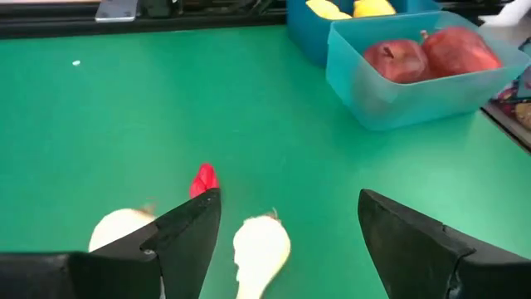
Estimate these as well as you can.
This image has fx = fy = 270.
Prompt: Sideways adjustment for the chili at (x=204, y=179)?
Response: 2.4 inches to the left

